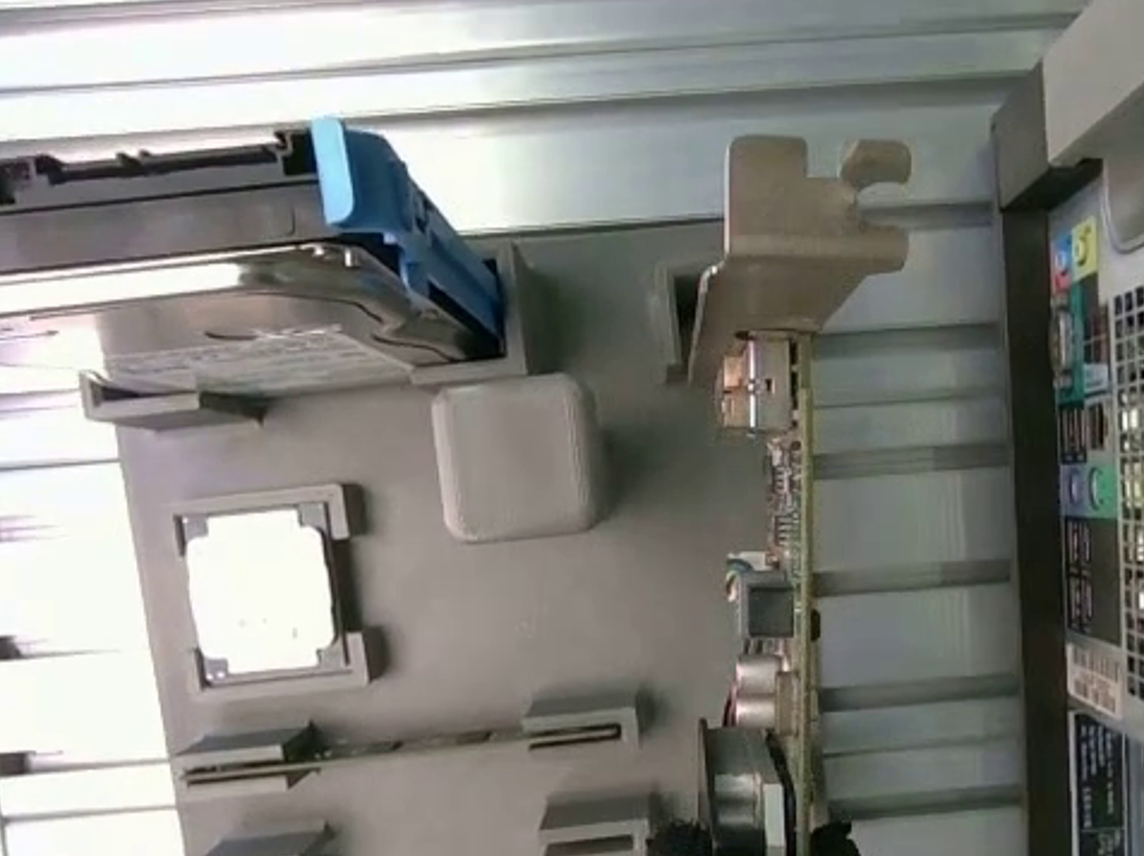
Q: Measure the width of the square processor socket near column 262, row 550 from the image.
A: 4.7 centimeters
